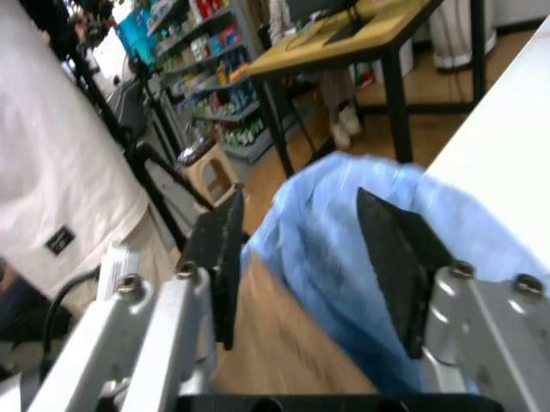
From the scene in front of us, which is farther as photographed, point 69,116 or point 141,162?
point 141,162

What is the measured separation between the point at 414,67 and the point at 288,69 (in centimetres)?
165.3

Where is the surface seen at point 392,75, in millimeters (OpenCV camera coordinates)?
(428, -358, 1003)

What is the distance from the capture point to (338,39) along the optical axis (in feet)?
3.812

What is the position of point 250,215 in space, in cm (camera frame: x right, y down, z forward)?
(-17.8, 4.6, 211.5)

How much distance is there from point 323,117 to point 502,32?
1436 millimetres

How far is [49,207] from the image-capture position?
566 millimetres

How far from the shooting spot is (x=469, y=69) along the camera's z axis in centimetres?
202.0

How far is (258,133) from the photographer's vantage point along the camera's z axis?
277.7 cm

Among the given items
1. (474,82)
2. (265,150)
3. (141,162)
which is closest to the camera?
(141,162)

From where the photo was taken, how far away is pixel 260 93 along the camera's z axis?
5.651ft

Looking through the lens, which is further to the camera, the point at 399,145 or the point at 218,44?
the point at 218,44

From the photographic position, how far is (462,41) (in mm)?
1955

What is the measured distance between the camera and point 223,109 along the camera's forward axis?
9.441 feet

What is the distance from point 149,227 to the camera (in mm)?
710

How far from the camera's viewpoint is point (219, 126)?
3180 mm

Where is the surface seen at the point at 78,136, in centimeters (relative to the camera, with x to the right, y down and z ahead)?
(-41.8, -11.3, 58.6)

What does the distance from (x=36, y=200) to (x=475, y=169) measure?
30.00 inches

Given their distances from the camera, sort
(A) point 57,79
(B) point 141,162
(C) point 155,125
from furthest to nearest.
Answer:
(C) point 155,125, (B) point 141,162, (A) point 57,79

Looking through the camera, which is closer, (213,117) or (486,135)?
(486,135)

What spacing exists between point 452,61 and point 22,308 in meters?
3.121

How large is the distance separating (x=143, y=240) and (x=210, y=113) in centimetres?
258.7

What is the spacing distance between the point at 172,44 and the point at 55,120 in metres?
3.075
